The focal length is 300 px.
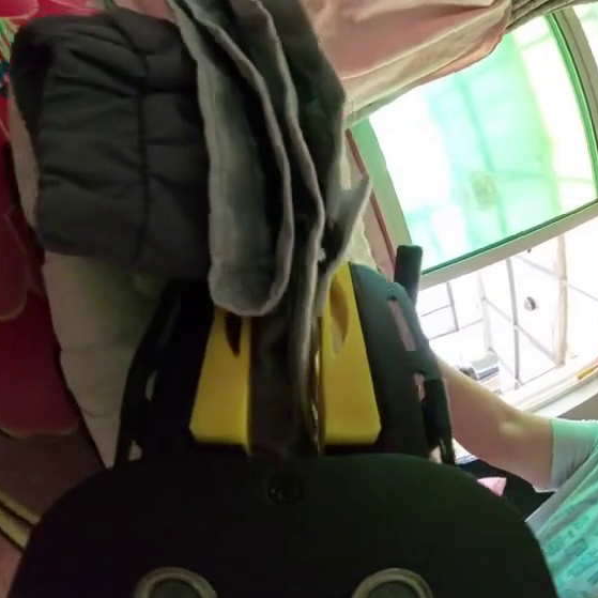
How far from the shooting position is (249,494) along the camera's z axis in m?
0.049

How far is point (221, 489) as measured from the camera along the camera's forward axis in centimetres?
5.0

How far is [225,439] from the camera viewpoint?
65 mm

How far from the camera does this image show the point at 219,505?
48 millimetres

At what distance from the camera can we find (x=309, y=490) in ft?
0.167

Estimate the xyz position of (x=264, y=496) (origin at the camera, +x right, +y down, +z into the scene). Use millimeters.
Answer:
(-6, 37, 49)

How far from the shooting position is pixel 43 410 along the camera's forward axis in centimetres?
9.2

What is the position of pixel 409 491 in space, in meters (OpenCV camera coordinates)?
(0.021, 0.037, 0.050)

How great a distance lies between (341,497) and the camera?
0.162ft

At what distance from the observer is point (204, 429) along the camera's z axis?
6.5 centimetres

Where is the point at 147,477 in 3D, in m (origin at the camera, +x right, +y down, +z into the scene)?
(-0.029, 0.037, 0.050)

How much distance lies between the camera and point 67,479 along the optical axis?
9.1 centimetres
